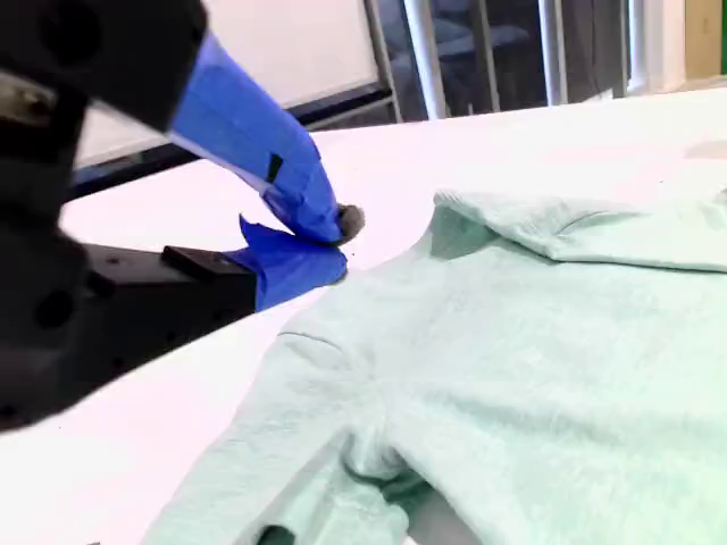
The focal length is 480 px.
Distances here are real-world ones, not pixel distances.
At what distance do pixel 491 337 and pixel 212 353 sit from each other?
0.363ft

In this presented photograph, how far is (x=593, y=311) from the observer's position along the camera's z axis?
0.513ft

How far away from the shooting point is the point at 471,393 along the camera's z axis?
0.132 m

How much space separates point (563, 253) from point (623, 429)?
0.093 meters

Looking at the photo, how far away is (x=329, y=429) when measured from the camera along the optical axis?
12.8cm

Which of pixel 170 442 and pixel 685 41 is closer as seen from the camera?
pixel 170 442

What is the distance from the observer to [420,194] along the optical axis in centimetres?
35.2

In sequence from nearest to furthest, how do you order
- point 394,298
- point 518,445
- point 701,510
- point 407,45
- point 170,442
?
1. point 701,510
2. point 518,445
3. point 170,442
4. point 394,298
5. point 407,45

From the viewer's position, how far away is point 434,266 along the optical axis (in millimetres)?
218

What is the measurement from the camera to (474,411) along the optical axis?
126 millimetres

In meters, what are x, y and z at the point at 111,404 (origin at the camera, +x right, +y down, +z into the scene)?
(-0.099, 0.056, 0.178)

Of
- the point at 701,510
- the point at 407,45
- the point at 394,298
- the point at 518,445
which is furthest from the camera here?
the point at 407,45

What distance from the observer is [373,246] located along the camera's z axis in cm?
27.0

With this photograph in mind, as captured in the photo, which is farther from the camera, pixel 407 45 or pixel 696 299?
pixel 407 45

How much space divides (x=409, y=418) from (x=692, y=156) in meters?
0.259

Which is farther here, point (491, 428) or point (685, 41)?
point (685, 41)

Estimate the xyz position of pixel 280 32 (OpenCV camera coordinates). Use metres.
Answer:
(-0.240, -0.558, 1.094)

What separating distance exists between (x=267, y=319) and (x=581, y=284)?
0.423 ft

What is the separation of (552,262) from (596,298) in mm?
33

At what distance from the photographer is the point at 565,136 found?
0.414 m

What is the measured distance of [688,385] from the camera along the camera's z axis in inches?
4.68

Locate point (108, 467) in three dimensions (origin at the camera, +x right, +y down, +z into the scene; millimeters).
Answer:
(-81, 65, 145)

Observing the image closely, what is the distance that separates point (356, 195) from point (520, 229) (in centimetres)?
21.2
